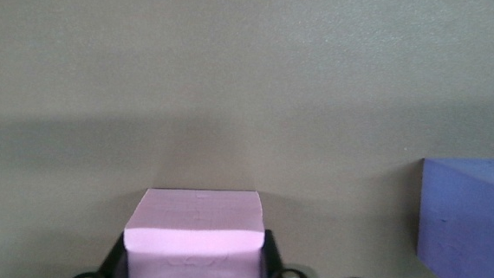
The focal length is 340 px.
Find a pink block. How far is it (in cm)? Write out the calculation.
Pixel: (194, 242)
Endpoints: (128, 259), (259, 260)
Size in the image = sqrt((259 - 128)^2 + (260 - 259)^2) = 131 px
Real size: about 5.2 cm
Depth = focal length * real size / size in the image = 340 * 5.2 / 131 = 13.5 cm
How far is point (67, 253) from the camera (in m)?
0.201
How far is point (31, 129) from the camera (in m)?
0.192
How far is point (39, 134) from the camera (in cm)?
19.2
